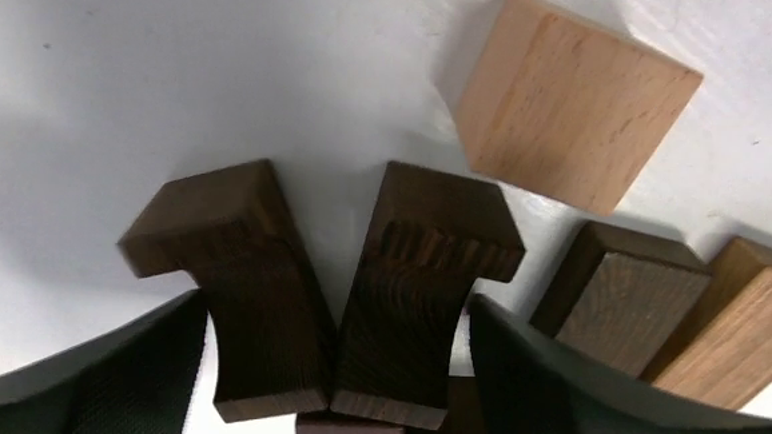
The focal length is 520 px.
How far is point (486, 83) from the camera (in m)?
0.10
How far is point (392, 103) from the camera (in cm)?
12.0
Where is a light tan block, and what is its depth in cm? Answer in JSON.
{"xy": [572, 98], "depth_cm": 8.8}
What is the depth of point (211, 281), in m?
0.12
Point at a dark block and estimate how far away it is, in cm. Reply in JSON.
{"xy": [625, 299], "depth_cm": 13.0}
